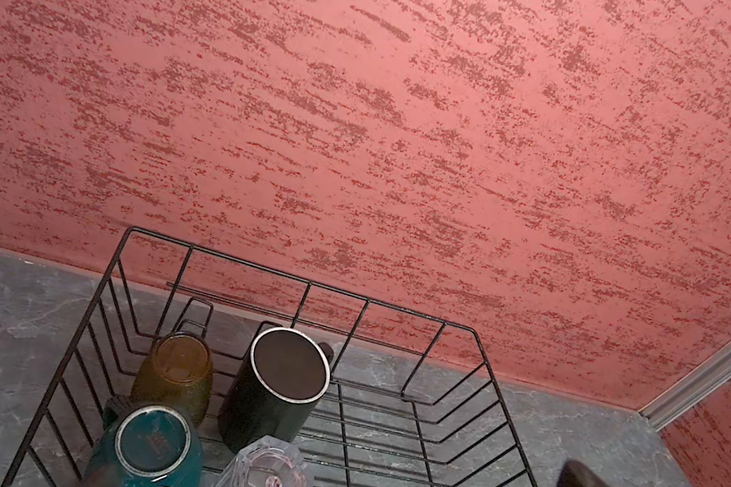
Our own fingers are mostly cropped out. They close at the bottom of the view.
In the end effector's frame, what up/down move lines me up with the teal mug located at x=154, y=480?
6.4 inches down
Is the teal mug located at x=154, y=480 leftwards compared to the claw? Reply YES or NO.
YES
